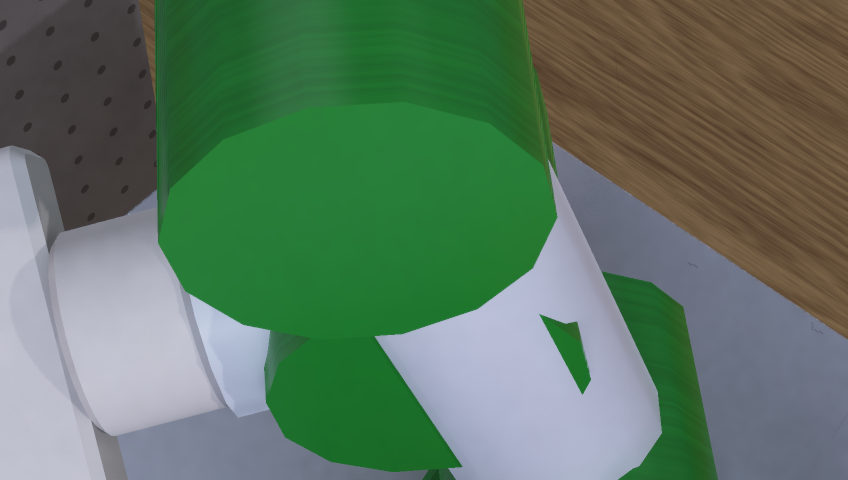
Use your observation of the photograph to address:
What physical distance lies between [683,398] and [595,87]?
1150 millimetres

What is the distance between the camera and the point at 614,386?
2.142 feet

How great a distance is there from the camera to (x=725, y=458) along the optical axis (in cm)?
85.7

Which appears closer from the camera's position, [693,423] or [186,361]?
[186,361]

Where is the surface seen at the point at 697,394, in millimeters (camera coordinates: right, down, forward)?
(100, 57, 732)

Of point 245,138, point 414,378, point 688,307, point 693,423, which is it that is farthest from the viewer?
point 688,307

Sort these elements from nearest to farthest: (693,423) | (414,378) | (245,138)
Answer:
(245,138) < (414,378) < (693,423)

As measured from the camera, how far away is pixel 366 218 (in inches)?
19.98

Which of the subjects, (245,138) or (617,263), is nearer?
(245,138)

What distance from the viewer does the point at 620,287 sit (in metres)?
0.733

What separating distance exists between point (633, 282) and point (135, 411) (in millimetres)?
199

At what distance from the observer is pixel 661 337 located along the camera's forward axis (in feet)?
2.387

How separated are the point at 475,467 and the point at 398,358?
0.073 m

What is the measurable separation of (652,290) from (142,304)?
20.7 centimetres

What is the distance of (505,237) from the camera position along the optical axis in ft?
1.705

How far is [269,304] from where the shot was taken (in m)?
0.535

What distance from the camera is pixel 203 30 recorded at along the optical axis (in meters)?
0.504

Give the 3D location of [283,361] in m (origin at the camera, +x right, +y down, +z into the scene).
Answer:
(-0.043, 0.037, 0.605)

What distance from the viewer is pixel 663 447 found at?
27.41 inches

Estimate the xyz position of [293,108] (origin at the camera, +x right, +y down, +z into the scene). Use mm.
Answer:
(-31, -31, 472)

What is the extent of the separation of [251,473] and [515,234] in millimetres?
361

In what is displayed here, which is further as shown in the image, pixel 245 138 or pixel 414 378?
pixel 414 378

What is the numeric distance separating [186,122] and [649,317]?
0.281 meters
